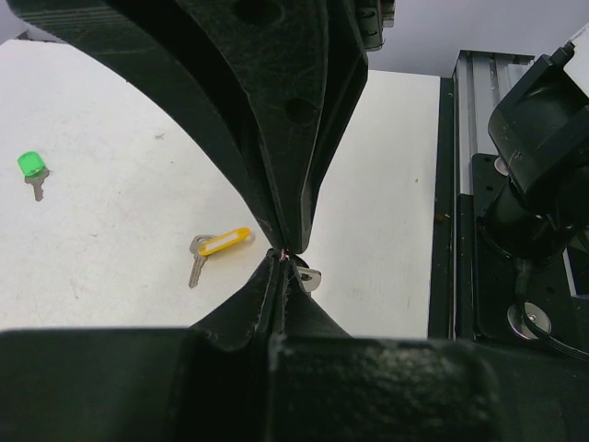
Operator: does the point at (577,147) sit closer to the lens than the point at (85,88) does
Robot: Yes.
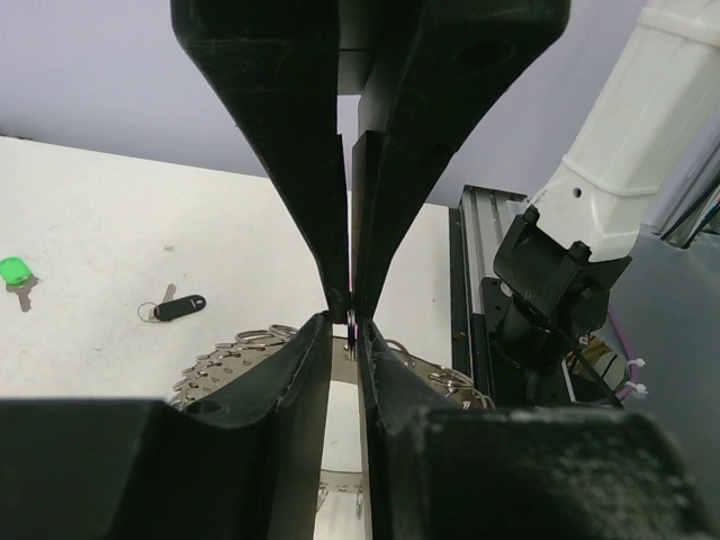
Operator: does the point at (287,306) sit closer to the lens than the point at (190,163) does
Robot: Yes.
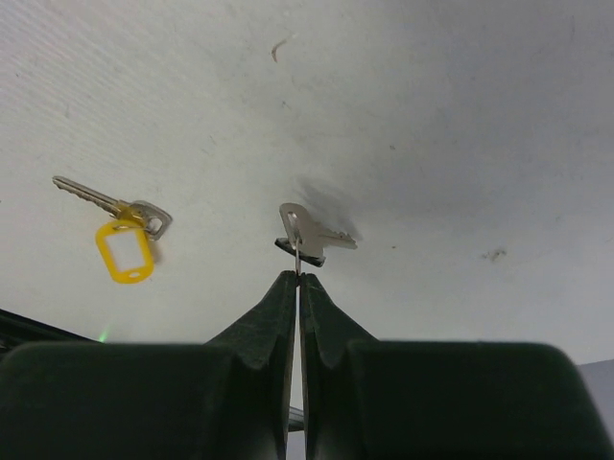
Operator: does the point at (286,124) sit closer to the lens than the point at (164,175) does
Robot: Yes.
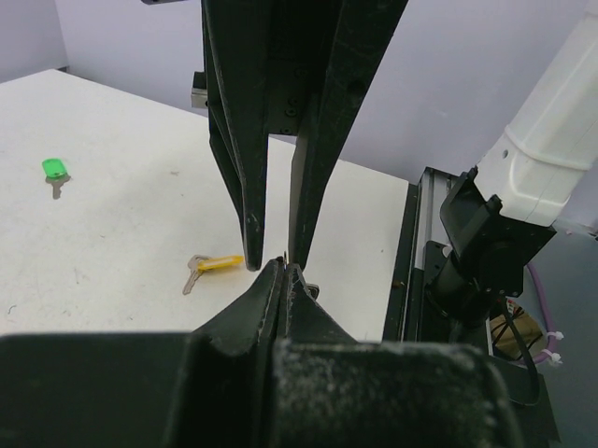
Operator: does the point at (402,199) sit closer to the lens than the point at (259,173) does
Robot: No.
